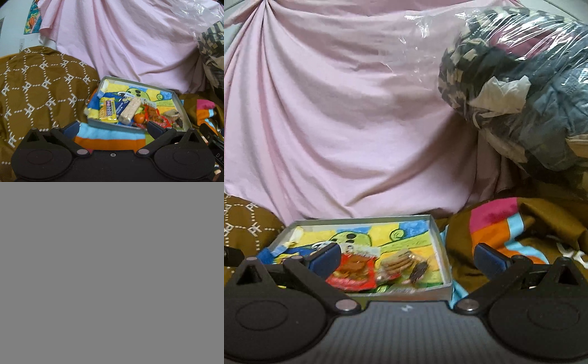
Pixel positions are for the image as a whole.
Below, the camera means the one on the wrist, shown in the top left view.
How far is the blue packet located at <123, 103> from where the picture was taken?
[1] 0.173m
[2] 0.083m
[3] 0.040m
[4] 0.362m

4

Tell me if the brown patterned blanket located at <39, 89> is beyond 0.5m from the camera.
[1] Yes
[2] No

2

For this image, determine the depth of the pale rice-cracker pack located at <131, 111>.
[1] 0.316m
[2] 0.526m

1

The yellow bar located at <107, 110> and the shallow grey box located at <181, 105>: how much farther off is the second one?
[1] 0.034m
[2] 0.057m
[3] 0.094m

2

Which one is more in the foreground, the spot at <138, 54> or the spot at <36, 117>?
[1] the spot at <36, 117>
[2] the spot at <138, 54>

1

